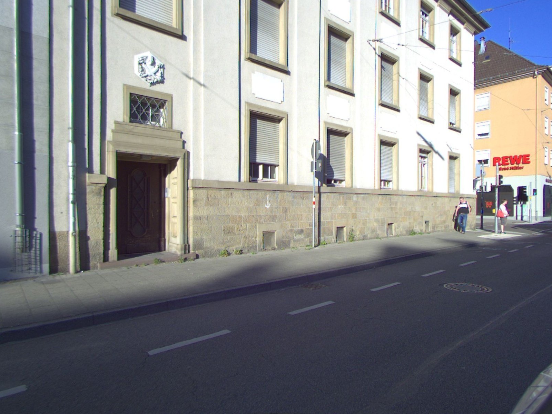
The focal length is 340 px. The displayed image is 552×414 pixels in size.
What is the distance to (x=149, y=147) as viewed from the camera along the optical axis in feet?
24.9

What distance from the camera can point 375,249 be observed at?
10157 mm

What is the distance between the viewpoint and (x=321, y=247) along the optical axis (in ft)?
33.7

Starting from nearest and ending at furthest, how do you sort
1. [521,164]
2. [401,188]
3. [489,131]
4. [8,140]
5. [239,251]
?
[8,140] → [239,251] → [401,188] → [521,164] → [489,131]

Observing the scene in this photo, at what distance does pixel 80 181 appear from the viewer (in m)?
6.73

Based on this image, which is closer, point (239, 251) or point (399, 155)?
point (239, 251)

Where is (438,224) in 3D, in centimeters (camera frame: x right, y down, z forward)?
(791, 83, 1668)

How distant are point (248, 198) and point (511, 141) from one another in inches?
1317

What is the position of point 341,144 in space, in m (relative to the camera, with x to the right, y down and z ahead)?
(2.37, -2.18, 12.38)

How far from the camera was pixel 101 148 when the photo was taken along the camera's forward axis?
7045 millimetres

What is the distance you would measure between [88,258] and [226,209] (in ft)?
11.0

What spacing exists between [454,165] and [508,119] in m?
20.0

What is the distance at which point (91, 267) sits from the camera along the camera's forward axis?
683cm

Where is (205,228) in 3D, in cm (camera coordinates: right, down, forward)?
(-175, 51, 847)

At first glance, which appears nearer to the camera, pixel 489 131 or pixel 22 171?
pixel 22 171

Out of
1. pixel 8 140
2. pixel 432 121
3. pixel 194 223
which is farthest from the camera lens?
pixel 432 121

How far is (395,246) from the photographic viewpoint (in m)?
10.9

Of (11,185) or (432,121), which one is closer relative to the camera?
(11,185)

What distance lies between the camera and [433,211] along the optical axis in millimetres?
16219

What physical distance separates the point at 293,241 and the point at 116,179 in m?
5.17

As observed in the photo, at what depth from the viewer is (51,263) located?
6.43m

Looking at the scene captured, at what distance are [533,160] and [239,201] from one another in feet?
110

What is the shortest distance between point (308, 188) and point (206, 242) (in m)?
3.79
